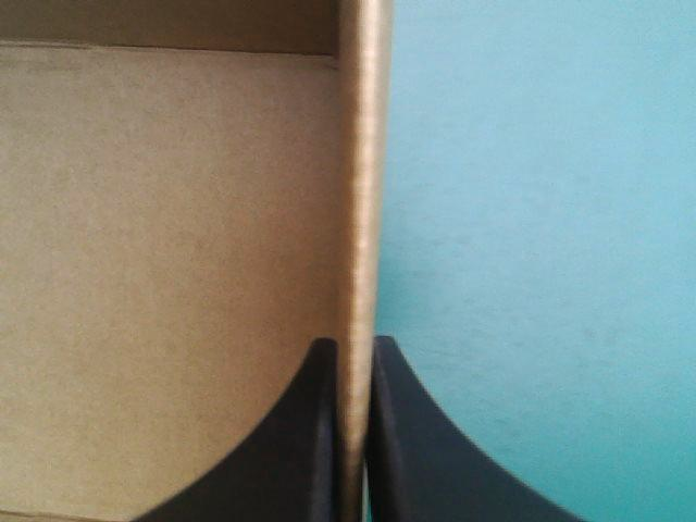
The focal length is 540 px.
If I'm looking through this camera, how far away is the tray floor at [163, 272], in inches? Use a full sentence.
Looking through the camera, the tray floor at [163, 272] is about 7.5 inches away.
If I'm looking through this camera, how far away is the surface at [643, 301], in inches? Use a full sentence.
Looking through the camera, the surface at [643, 301] is about 9.4 inches away.
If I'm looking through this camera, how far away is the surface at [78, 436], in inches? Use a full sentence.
Looking through the camera, the surface at [78, 436] is about 8.0 inches away.
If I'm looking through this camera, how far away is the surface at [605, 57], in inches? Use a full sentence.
Looking through the camera, the surface at [605, 57] is about 9.1 inches away.
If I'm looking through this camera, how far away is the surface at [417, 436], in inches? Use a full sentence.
Looking through the camera, the surface at [417, 436] is about 3.2 inches away.
